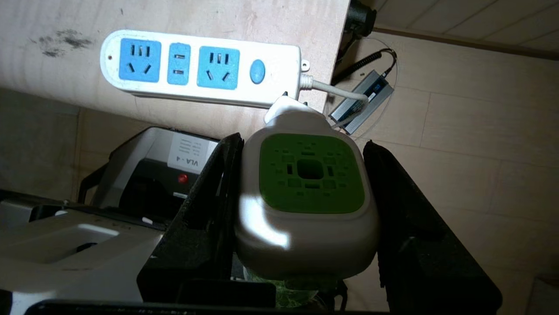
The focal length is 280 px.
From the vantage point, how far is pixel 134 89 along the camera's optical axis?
0.237 metres

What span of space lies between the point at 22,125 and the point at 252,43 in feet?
4.226

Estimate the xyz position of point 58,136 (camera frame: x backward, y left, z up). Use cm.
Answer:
(-107.7, 84.9, 8.5)

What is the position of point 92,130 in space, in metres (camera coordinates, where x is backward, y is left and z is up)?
(-1.069, 0.712, 0.108)

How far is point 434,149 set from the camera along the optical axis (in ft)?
3.277

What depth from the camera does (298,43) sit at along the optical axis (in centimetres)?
25.6

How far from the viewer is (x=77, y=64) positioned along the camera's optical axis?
0.873ft

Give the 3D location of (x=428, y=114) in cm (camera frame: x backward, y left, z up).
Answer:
(-99.8, -52.3, 15.5)

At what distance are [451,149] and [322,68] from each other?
932 millimetres

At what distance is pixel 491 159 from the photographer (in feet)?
3.223

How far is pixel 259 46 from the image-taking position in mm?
231

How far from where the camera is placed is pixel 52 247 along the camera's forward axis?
1.217ft

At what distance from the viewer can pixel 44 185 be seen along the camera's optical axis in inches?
42.75

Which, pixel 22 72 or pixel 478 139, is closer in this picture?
pixel 22 72

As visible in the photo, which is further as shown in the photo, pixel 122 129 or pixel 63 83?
pixel 122 129

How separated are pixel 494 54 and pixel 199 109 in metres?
1.134

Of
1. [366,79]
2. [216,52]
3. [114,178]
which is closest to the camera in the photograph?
[216,52]

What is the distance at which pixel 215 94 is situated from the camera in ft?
0.774

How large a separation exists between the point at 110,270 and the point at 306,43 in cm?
32.5

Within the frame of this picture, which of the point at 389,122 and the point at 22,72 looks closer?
the point at 22,72

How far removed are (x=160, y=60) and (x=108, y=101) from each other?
8.7 cm

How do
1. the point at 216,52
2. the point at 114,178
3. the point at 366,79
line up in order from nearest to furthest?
the point at 216,52 → the point at 114,178 → the point at 366,79

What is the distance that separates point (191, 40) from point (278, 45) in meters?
0.072
